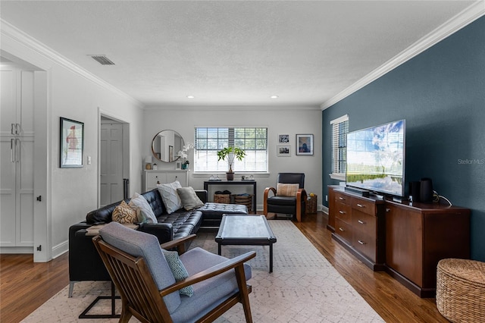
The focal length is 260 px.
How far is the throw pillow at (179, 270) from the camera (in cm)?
154.9
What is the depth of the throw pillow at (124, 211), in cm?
266.6
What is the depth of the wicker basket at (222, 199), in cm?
617.2
